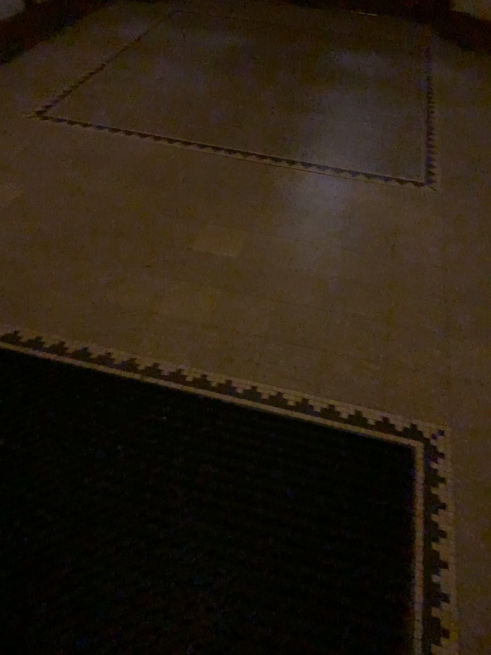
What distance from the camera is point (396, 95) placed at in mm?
3551

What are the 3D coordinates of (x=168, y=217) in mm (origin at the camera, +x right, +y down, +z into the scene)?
(-323, -440, 2322)

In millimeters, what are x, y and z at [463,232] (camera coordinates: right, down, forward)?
(964, -387, 2400)

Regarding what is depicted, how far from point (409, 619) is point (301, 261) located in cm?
132

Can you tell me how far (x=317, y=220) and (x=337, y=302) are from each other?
55 centimetres

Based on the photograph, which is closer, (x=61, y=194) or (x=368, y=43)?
(x=61, y=194)

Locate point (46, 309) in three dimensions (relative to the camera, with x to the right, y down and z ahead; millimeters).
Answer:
(-678, -37, 1858)

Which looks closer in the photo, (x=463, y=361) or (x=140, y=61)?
(x=463, y=361)

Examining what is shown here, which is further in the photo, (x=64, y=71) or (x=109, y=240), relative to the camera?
(x=64, y=71)

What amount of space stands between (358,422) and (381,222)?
1.13m

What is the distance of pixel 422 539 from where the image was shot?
4.44ft

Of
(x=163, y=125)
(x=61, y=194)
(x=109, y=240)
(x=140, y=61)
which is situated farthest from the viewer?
(x=140, y=61)

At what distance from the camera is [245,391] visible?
5.44 ft

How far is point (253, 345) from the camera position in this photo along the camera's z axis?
1.81 m

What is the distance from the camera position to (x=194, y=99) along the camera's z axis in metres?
3.26

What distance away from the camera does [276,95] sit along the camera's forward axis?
341 cm

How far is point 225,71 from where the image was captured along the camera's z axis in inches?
143

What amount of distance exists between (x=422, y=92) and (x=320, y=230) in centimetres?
191

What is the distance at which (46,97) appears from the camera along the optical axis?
3.15 meters

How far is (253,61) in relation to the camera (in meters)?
3.82

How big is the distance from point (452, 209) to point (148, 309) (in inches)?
60.2

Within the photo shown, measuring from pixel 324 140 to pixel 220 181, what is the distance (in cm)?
76

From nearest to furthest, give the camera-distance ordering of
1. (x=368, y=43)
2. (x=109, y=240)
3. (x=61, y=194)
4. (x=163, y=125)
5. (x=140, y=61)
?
(x=109, y=240) → (x=61, y=194) → (x=163, y=125) → (x=140, y=61) → (x=368, y=43)
